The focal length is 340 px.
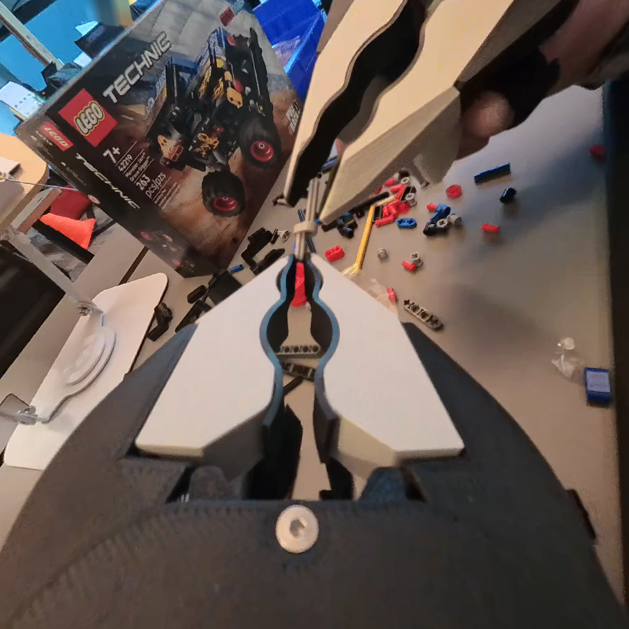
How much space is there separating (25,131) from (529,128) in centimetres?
38.6

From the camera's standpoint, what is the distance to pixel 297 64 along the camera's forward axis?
457mm

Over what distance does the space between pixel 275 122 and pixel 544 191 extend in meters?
0.301

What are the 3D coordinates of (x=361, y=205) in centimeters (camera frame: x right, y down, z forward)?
(4.1, -9.6, 29.3)

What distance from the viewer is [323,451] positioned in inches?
8.01

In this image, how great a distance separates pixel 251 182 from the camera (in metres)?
0.371

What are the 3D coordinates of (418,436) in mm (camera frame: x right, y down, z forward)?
(20, 23, 69)

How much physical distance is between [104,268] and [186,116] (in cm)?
33.3

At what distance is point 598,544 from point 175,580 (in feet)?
0.541

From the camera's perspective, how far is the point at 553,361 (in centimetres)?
17.5

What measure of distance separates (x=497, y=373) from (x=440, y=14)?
16.3 cm

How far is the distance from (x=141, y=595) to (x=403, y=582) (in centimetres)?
3.4

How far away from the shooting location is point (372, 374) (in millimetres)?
81

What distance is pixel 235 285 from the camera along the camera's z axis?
329 mm

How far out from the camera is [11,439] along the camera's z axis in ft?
1.235

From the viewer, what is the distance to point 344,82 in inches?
5.20

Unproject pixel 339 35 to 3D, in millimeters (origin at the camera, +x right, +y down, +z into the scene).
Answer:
(10, -120, 138)

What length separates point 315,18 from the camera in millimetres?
512
